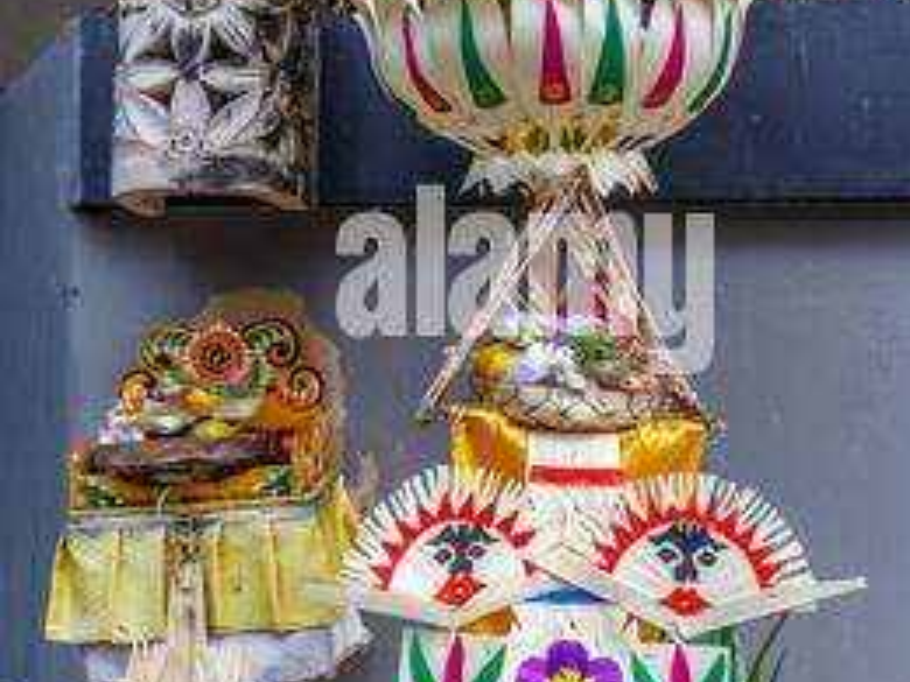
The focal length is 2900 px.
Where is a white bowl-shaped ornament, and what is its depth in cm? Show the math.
Location: (558, 54)
Edges: (372, 57), (740, 47)
Size in pixels = sqrt((740 - 372)**2 + (57 - 47)**2) = 368 px
Actual size ~ 29.5 cm
Distance from the camera = focal length * actual size / size in pixels = 2900 * 29.5 / 368 = 232.5 cm
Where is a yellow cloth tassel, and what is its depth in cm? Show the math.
Location: (229, 554)
Edges: (54, 589), (348, 547)
Size in pixels = sqrt((348 - 54)**2 + (589 - 547)**2) = 297 px
Actual size ~ 25.6 cm
Distance from the camera = focal length * actual size / size in pixels = 2900 * 25.6 / 297 = 250.0 cm
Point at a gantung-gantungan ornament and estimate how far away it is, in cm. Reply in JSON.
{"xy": [204, 582], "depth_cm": 248.8}
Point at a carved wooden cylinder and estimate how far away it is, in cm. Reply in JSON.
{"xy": [211, 82], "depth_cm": 252.6}
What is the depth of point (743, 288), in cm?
269.2
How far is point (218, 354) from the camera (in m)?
2.648
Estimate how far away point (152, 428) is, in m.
2.492
